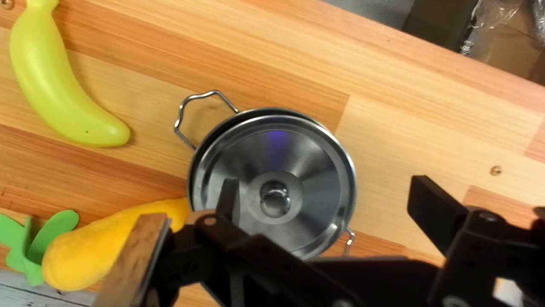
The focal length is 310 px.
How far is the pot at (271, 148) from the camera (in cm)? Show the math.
Real size ≈ 13.1 cm
Opposite edges: (174, 129), (353, 209)
Size in the image = √((353 - 174)² + (209 - 129)²) = 196 px
Distance = focal length · real size / size in the image = 310 · 13.1 / 196 = 20.7 cm
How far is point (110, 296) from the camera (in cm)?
8.0
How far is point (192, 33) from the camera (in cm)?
19.5
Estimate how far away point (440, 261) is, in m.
0.245
